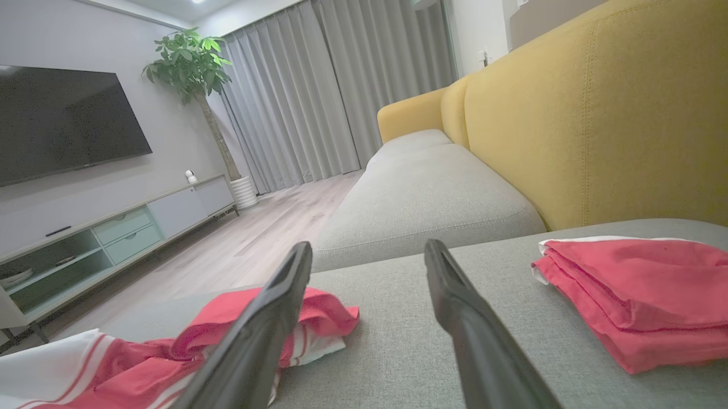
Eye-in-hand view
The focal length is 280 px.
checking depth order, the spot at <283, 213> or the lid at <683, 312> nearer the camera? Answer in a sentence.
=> I can't spot any lid.
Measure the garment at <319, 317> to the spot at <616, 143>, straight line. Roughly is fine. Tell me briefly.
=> Estimated: 2 feet.
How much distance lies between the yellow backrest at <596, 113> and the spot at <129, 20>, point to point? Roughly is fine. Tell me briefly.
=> Around 13 feet, point to point.
